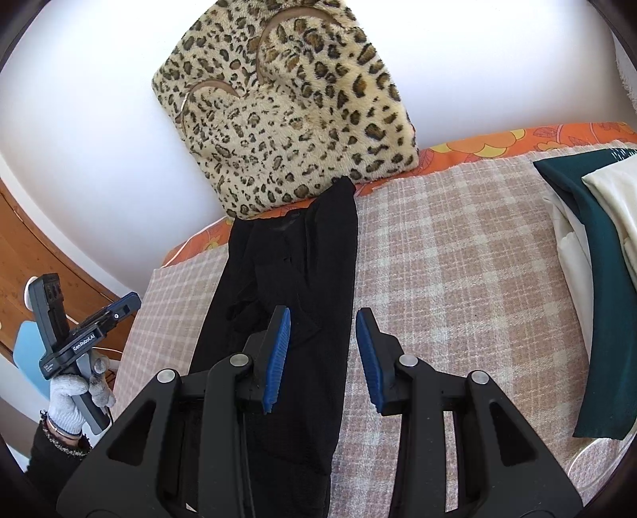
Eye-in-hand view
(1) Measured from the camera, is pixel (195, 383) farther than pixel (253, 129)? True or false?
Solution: false
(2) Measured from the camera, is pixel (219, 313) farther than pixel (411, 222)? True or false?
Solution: true
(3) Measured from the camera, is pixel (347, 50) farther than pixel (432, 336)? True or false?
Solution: true
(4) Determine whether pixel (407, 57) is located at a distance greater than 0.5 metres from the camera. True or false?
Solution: false
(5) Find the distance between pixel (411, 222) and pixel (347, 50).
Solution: roughly 0.224 metres
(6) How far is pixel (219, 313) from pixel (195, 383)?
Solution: Best guess: 0.263 metres.
